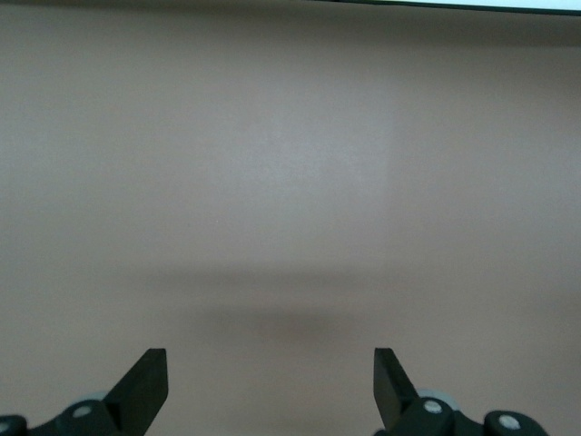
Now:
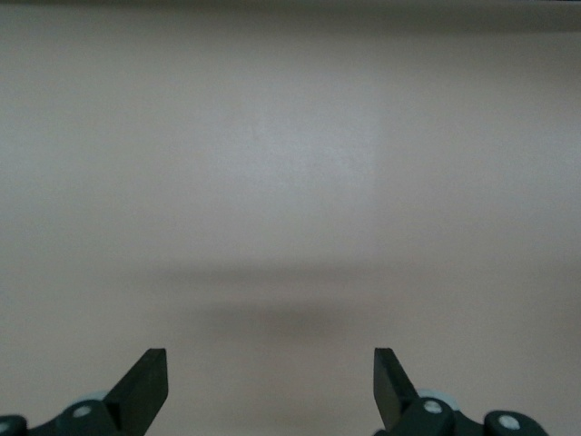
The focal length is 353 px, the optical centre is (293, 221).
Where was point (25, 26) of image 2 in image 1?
[49, 27]
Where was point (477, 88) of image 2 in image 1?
[490, 100]
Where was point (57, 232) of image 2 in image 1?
[71, 229]
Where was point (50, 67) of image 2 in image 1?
[71, 67]
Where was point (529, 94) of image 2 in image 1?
[542, 106]
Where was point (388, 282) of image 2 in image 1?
[398, 288]
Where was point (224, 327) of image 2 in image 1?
[233, 329]
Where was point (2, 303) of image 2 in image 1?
[14, 298]
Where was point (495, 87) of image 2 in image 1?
[508, 99]
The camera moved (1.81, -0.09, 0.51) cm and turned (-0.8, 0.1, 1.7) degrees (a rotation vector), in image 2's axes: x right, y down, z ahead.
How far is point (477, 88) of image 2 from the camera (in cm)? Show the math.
Match in image 1: (490, 100)
Lens distortion: small
Corrected for the turn = (490, 100) rotated by (0.8, -0.1, -1.7) degrees = (486, 89)
Shift in x = 486 − 477 = 9 px, too small to triangulate
Depth by eye ≈ 57.0 cm
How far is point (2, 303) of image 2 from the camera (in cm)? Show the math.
Match in image 1: (14, 298)
Lens distortion: small
Corrected for the turn = (14, 298) rotated by (0.8, -0.1, -1.7) degrees = (16, 301)
Shift in x = 16 − 2 = 14 px
Pixels from centre = 16 − 293 = -277 px
Depth = (focal length × move right − pixels from centre × move ahead) / shift = (353 × 1.81 − (-277) × 0.51) / 14 = (638.93 − (-141.27)) / 14 = 780.2 / 14 = 55.7 cm
